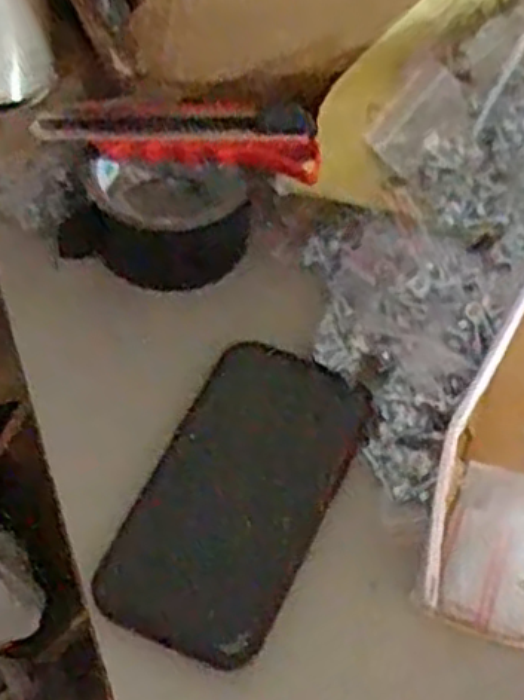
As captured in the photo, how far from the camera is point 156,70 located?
19.99 inches

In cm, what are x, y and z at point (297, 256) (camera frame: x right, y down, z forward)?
(1.9, -5.0, 53.0)

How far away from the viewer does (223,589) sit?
39.7cm

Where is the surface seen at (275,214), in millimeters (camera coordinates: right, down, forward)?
(7, -71, 522)

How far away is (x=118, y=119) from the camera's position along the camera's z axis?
52.2cm

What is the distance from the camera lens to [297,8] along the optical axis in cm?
49.2

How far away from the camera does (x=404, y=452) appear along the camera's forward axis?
45.2 centimetres

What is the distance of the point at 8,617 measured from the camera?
722 millimetres

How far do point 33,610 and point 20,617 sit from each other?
0.041 ft

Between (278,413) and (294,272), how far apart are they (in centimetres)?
10.8

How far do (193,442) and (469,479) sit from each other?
13.1 centimetres

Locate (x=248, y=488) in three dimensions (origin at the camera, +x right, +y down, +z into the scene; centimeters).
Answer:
(-0.7, 6.6, 42.8)

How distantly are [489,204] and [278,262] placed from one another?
0.12 metres

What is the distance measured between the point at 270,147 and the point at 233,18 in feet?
0.20

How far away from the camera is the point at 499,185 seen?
0.48m

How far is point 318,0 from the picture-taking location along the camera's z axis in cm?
49.2

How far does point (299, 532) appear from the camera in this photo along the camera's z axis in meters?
0.42

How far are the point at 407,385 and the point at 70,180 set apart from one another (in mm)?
217
